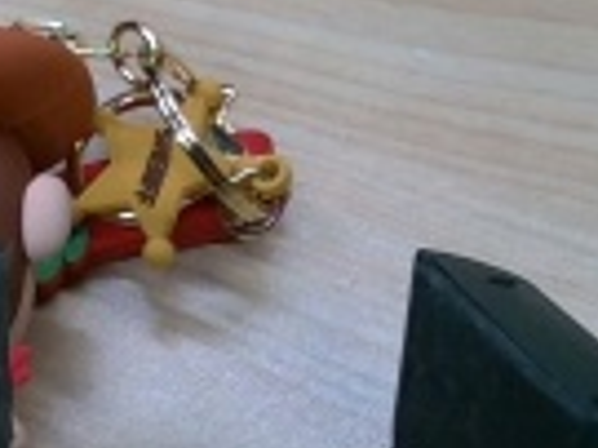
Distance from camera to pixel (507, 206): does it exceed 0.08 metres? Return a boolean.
True
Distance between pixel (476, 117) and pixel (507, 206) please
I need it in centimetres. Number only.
1.7
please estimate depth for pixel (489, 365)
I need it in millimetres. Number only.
85
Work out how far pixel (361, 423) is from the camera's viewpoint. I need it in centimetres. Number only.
13.1
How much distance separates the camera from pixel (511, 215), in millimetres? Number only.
152
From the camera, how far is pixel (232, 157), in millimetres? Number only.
133
